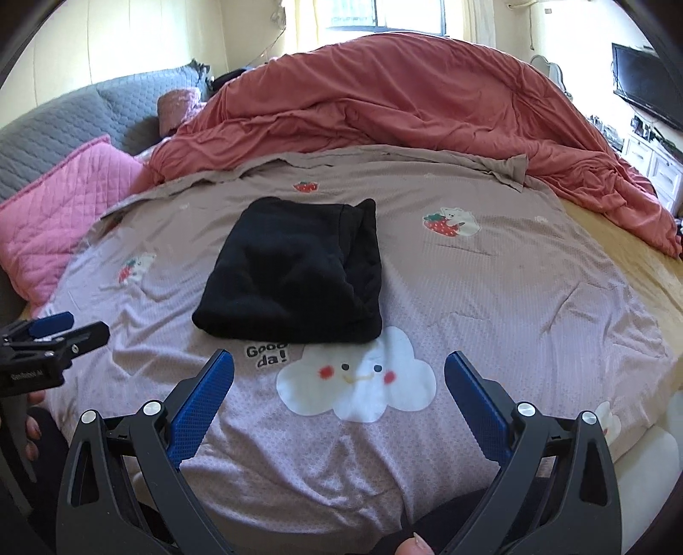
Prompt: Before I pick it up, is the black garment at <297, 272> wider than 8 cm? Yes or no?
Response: yes

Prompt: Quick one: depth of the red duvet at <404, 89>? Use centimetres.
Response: approx. 58.8 cm

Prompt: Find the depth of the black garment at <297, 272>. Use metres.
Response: approx. 0.268 m

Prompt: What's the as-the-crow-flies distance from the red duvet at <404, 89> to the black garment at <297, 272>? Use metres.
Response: approx. 0.668 m

